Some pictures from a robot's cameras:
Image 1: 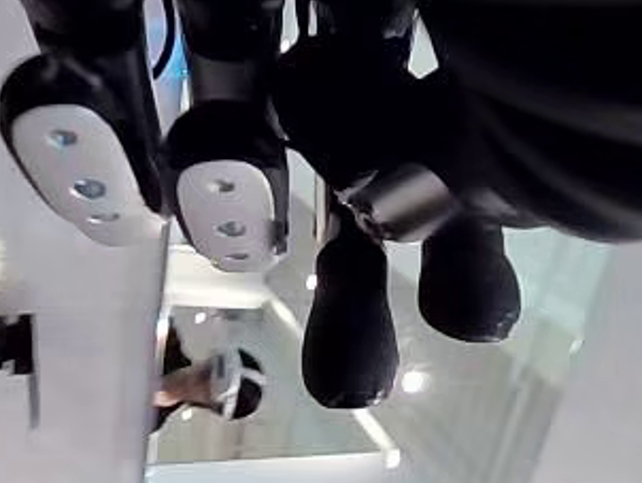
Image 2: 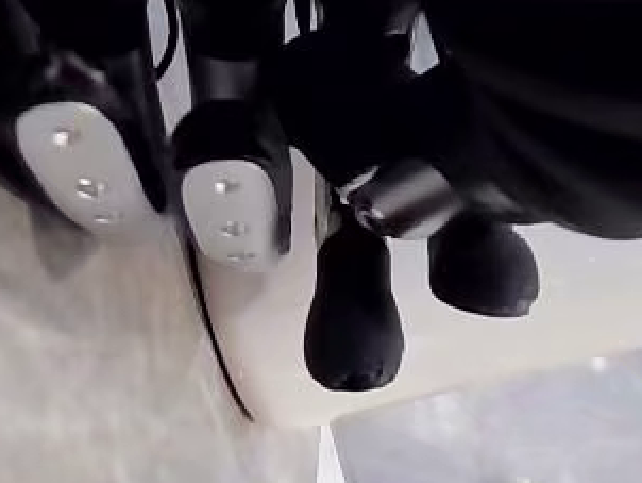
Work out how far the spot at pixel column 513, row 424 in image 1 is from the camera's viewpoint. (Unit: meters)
0.869
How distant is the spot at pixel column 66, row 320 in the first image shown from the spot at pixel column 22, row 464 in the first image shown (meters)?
0.165
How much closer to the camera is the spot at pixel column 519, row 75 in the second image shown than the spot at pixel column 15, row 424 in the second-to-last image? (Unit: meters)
0.571
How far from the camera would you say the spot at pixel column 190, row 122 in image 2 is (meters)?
0.089
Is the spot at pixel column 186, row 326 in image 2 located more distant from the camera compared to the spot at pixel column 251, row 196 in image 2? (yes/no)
Yes.
